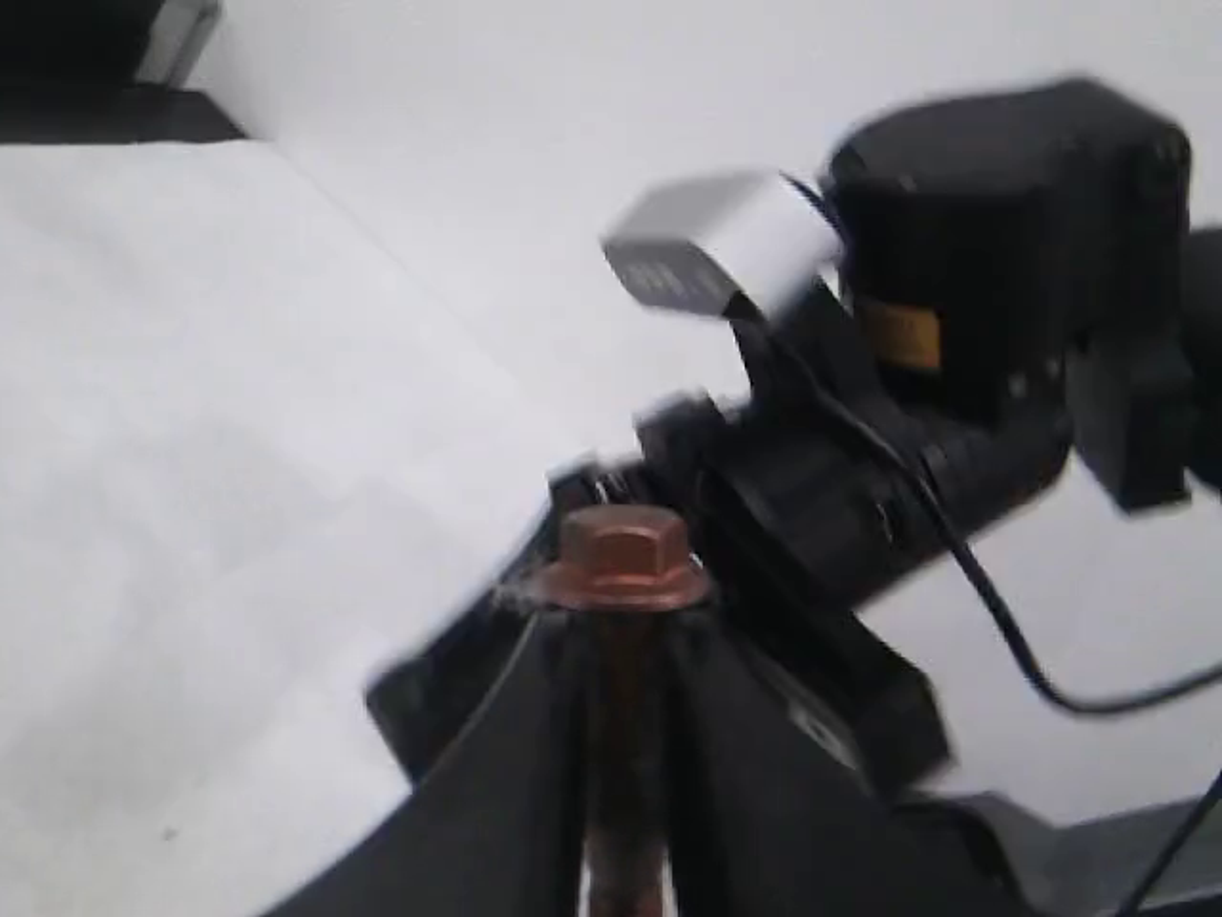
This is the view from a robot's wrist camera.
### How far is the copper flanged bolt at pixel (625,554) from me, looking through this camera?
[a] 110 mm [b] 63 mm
a

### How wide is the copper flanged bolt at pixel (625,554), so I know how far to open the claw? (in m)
0.016 m

